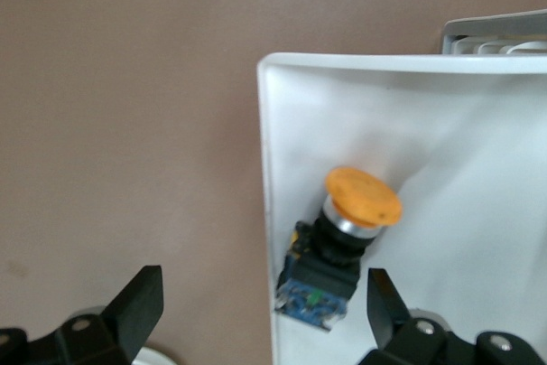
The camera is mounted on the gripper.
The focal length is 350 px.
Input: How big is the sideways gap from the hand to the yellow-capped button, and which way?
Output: right 4.3 centimetres
